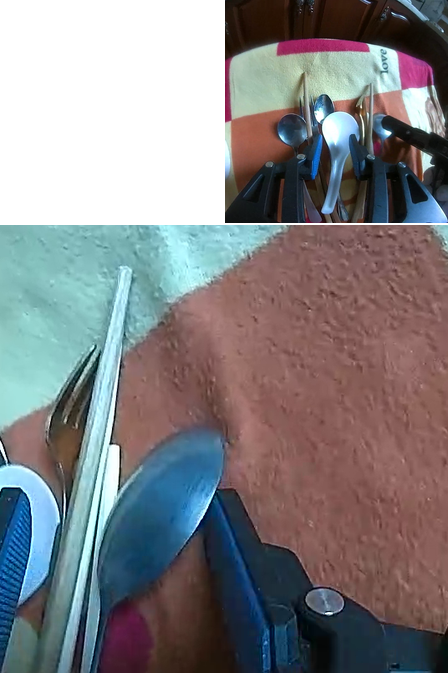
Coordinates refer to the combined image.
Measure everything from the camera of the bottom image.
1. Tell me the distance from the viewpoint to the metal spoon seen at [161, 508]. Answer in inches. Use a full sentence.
In camera coordinates, the metal spoon seen at [161, 508] has a depth of 5.1 inches.
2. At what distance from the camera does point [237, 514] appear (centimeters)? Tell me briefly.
Point [237, 514] has a depth from the camera of 11.5 centimeters.
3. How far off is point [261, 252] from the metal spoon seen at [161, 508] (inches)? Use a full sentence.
The direct distance between the metal spoon seen at [161, 508] and point [261, 252] works out to 2.9 inches.
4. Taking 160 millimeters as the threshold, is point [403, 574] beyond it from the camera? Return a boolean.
False
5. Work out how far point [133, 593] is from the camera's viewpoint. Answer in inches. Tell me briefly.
Point [133, 593] lies at roughly 5.2 inches from the camera.
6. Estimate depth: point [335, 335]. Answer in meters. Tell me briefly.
Point [335, 335] lies at roughly 0.121 meters from the camera.
